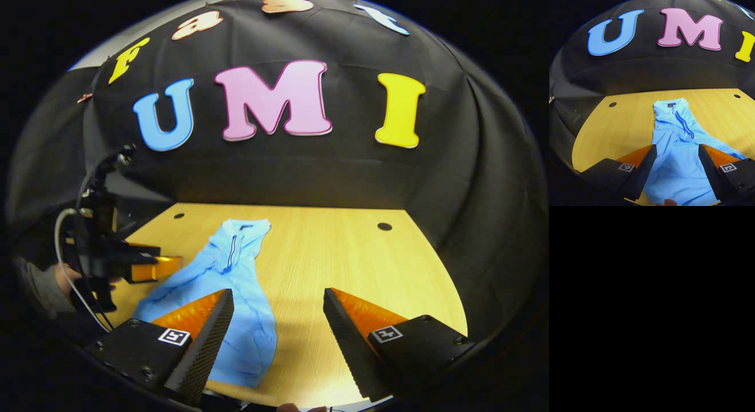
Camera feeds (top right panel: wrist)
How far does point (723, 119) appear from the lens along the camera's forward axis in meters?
0.29

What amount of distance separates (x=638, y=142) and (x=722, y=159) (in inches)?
10.19

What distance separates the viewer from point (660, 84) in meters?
0.56

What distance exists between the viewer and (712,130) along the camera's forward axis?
0.866ft

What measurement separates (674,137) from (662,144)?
43 mm

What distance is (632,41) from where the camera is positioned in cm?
34.9

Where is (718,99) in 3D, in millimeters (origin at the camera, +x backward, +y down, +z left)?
(-424, -26, -375)

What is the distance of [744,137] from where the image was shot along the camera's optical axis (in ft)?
0.58

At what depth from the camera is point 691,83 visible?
521 mm

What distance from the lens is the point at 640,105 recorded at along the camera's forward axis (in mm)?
483

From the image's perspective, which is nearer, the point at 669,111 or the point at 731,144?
the point at 731,144

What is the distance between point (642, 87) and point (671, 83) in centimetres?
18.3

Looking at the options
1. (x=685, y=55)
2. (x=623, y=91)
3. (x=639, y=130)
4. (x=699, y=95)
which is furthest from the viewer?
(x=623, y=91)

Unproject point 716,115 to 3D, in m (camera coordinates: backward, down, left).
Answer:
(-0.319, 0.065, -0.274)

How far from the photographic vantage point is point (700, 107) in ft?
1.29

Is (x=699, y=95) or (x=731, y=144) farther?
(x=699, y=95)

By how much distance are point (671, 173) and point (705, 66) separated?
572 mm

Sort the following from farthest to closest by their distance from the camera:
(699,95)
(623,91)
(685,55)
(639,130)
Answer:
(623,91)
(699,95)
(685,55)
(639,130)

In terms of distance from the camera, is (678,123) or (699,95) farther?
(699,95)

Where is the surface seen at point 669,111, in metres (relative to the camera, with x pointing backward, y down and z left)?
(-0.402, 0.046, -0.078)

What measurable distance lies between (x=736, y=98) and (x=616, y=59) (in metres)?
0.77

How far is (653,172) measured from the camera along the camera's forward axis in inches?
6.93

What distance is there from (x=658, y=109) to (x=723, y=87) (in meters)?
0.51
